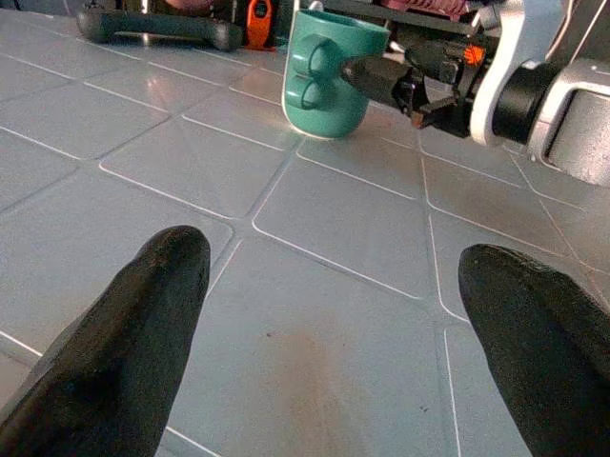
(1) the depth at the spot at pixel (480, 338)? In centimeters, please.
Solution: 9.2 centimeters from the camera.
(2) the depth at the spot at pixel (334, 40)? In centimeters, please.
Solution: 29.0 centimeters from the camera.
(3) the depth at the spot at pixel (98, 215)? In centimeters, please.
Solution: 19.6 centimeters from the camera.
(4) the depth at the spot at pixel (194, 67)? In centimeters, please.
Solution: 44.2 centimeters from the camera.
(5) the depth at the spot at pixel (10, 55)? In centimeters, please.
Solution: 35.7 centimeters from the camera.
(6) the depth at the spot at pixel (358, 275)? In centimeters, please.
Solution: 20.1 centimeters from the camera.
